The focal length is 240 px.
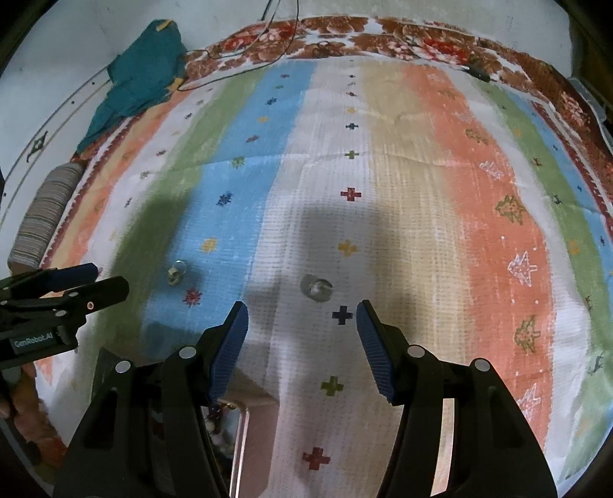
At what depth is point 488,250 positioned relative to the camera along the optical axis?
178 mm

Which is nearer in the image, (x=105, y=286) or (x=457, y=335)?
(x=105, y=286)

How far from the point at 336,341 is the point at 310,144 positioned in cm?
22.6

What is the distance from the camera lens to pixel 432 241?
19.1cm

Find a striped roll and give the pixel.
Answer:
(46,215)

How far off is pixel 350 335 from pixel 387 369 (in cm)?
10.4

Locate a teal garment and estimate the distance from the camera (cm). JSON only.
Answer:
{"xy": [141, 80], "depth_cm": 49.3}

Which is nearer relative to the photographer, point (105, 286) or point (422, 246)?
point (105, 286)

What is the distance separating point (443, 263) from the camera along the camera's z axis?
0.594 feet

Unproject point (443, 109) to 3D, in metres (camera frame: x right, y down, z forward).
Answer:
(0.224, -0.230, 0.285)

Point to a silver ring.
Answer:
[316, 287]

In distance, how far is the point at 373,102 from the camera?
31.0cm

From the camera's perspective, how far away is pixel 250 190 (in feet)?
0.829

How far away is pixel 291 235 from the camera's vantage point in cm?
21.6

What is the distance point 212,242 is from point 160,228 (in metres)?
0.089

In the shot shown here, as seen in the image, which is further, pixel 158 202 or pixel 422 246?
pixel 158 202

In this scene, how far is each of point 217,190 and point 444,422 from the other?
0.330 meters

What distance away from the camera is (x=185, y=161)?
31.1 centimetres

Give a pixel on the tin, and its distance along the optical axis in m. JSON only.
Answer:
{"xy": [241, 432], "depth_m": 0.092}

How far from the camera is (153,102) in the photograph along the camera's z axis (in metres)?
0.514

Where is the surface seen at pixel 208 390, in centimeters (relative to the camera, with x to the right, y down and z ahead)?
(-3.1, 4.5, 6.1)
